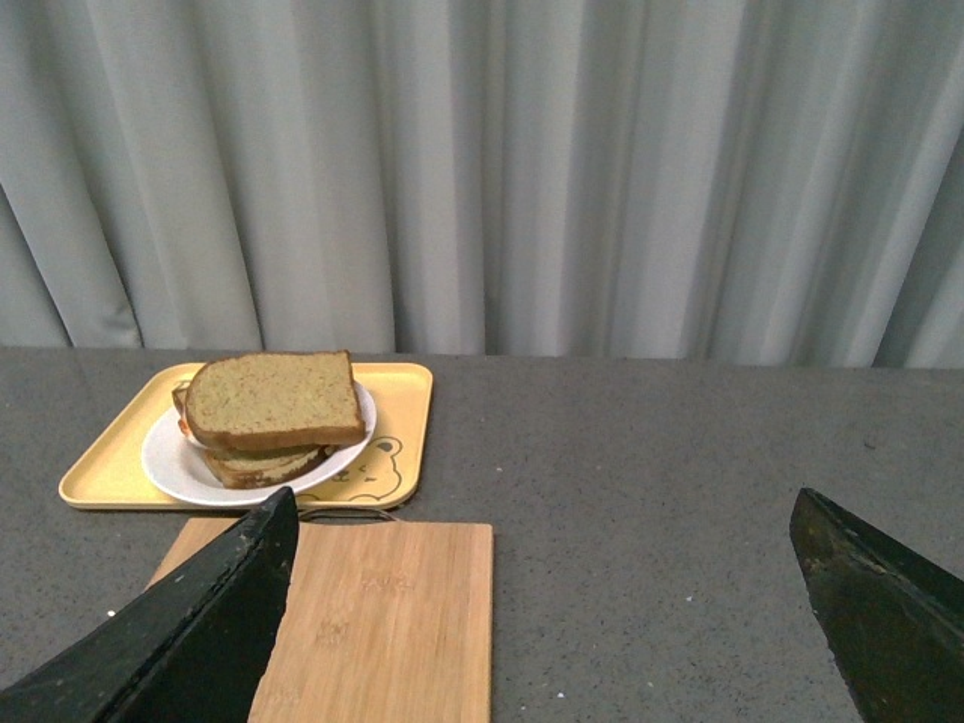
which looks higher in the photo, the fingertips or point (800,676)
the fingertips
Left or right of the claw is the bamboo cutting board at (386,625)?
left
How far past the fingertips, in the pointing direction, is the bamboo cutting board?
17.5 cm
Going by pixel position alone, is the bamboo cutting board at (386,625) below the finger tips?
yes
